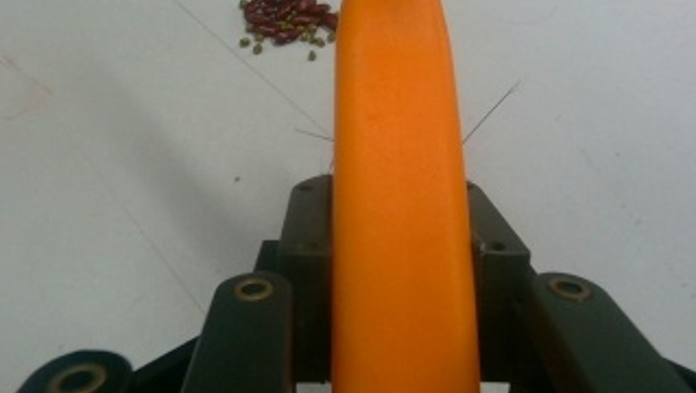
[request] Taking depth into account, what's the distance between the orange brush handle at x=402, y=123 and the spot at x=232, y=311?
[reply] 4.3 centimeters
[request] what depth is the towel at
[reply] not in view
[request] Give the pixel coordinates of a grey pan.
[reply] can't see any grey pan
